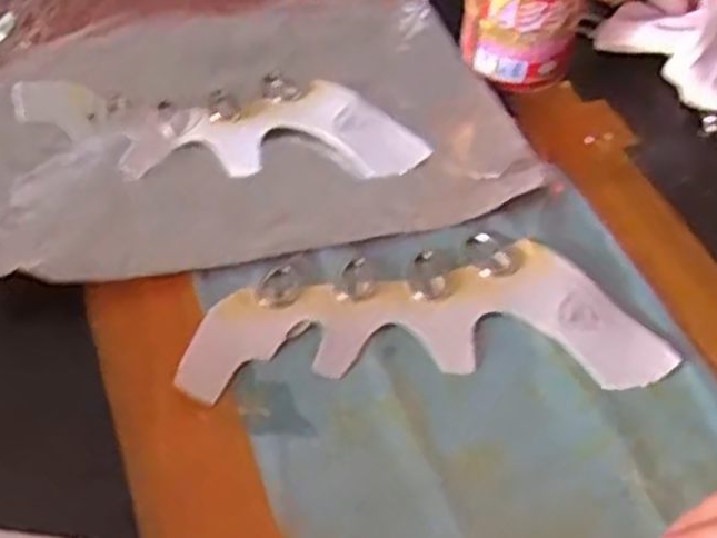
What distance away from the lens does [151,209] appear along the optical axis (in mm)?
465

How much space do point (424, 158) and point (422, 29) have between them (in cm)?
12.6

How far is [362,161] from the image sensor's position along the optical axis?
48.9cm

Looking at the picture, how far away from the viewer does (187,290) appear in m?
0.424

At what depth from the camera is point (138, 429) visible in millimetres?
375

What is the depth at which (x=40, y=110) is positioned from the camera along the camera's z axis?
0.477 m

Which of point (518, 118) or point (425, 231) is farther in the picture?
point (518, 118)

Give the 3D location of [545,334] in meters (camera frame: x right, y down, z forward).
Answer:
(0.087, 0.030, 0.417)

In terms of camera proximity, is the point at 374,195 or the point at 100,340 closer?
the point at 100,340

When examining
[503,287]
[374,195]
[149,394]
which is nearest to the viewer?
[149,394]

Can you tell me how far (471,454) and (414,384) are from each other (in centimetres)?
4.2

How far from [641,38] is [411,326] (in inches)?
10.17

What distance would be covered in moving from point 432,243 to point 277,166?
9.9cm

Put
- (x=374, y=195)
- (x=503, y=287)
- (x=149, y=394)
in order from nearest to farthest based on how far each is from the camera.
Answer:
1. (x=149, y=394)
2. (x=503, y=287)
3. (x=374, y=195)

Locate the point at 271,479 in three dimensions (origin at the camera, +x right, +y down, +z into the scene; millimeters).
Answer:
(-35, 86, 364)

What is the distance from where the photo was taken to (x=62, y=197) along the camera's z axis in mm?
465

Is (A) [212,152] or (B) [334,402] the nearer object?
(B) [334,402]

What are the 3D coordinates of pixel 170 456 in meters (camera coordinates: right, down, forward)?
(-0.077, 0.077, 0.366)

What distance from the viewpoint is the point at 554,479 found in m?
0.369

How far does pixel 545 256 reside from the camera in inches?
17.54

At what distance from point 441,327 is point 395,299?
0.026m

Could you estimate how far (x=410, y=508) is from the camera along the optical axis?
354 millimetres

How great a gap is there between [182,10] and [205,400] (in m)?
0.296
